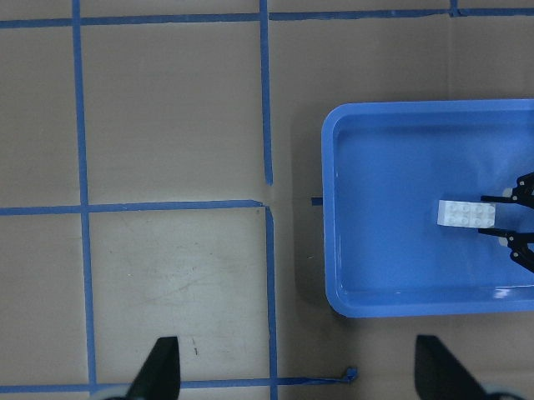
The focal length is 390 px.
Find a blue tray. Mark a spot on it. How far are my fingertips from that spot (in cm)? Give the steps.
Where the fingertips would meet: at (299, 340), depth ≈ 16.0 cm
Blue tray: at (395, 157), depth ≈ 50.5 cm
Ahead = object depth - fingertip depth = 50.5 - 16.0 = 34.5 cm
Right of the fingertips ≈ 15.3 cm
Down from the fingertips ≈ -11.5 cm
Total distance = √(ahead² + right² + down²) = √(34.5² + 15.3² + (-11.5)²) = 39.5 cm
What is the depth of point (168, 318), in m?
0.512
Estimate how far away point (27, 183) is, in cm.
50.3
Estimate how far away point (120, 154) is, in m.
0.503
